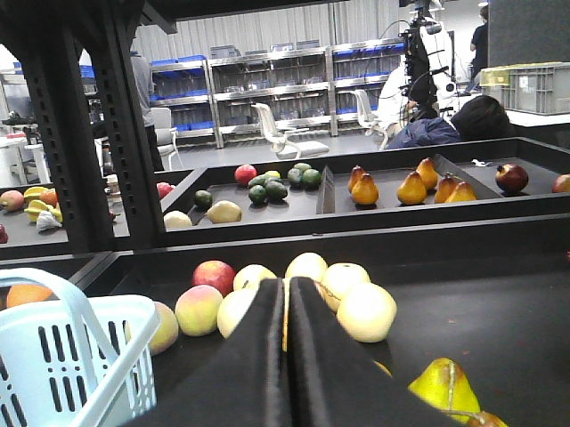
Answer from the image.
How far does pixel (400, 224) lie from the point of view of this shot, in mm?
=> 945
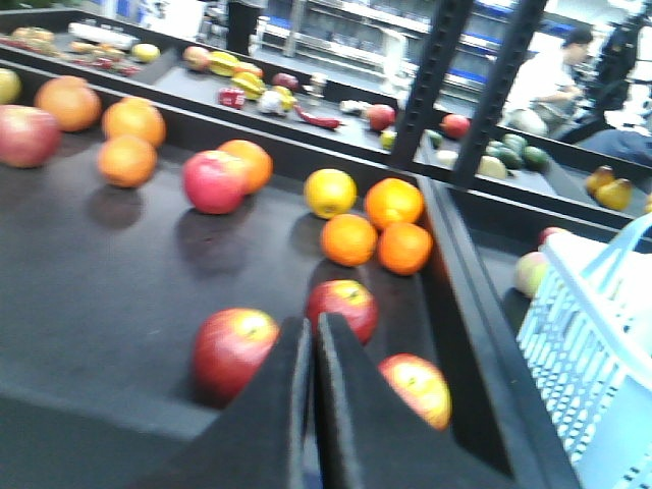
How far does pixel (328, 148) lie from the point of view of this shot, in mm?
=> 1065
